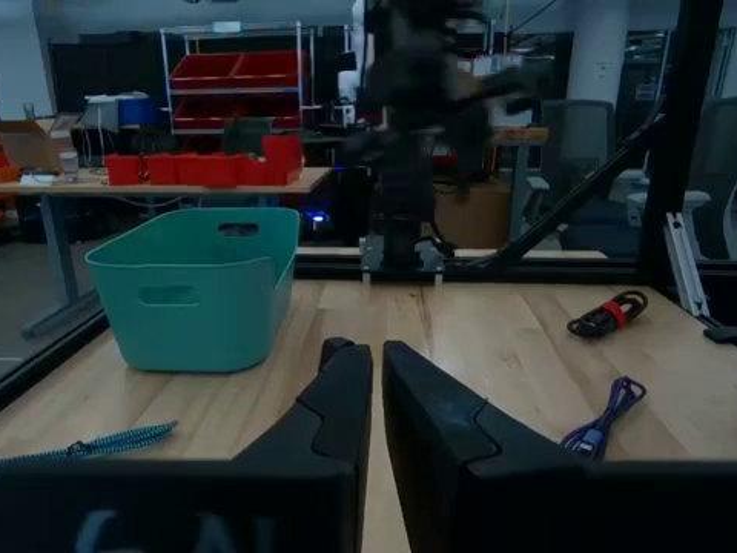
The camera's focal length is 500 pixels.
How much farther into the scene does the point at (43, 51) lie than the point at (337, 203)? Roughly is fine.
Roughly 107 centimeters.
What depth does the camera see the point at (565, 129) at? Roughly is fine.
Somewhere near 287 centimeters.
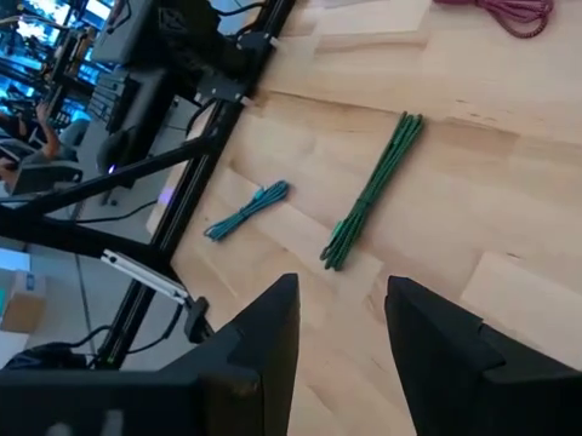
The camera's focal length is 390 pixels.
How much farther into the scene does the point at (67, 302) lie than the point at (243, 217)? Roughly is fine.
Roughly 362 centimeters.
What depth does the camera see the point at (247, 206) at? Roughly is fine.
Somewhere near 54 centimeters.
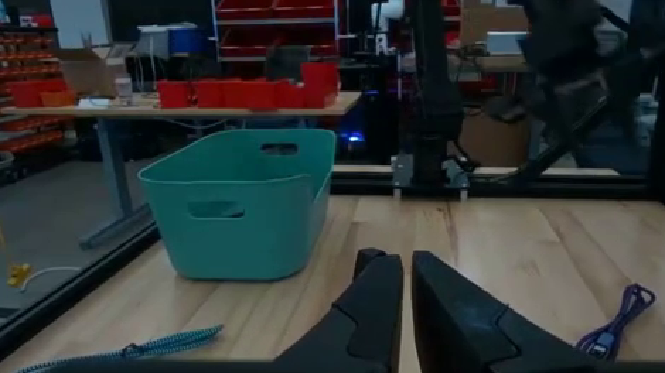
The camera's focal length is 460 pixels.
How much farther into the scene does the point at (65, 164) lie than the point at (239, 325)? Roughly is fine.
Roughly 415 centimeters.
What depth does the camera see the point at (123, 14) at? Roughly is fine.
Somewhere near 490 centimeters.
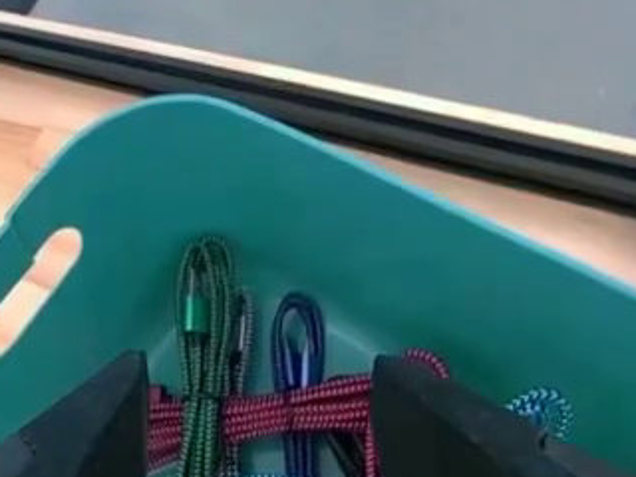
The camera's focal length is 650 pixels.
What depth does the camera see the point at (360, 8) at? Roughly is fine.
Somewhere near 158 centimeters.
